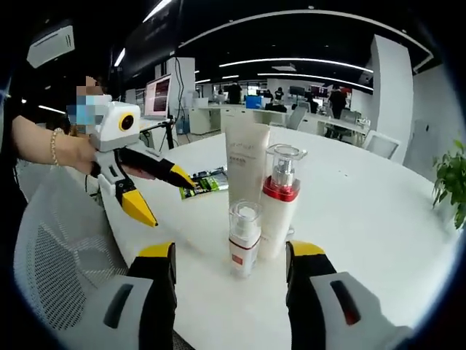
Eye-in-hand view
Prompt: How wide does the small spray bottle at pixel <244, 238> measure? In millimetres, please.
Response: 33 mm

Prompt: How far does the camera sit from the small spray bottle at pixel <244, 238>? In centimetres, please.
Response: 14.2 cm

